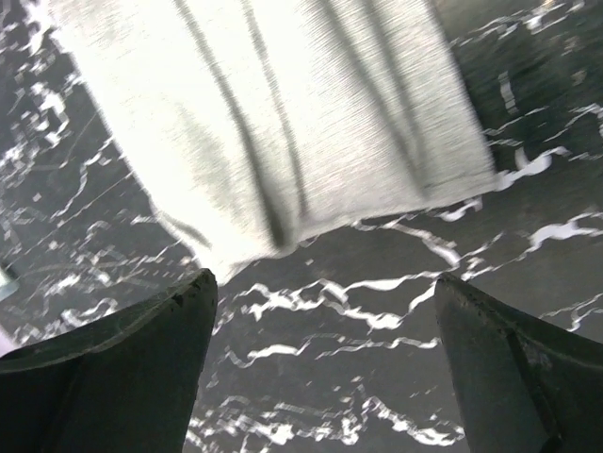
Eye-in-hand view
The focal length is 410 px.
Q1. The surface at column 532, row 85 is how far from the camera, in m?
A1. 0.150 meters

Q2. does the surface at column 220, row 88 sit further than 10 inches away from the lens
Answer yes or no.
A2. No

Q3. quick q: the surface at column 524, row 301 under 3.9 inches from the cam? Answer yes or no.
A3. No

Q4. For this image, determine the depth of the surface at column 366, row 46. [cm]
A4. 16.6 centimeters

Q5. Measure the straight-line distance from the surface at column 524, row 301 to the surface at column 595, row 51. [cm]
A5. 11.7 centimeters

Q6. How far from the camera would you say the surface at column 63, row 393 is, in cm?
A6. 6.7 centimeters

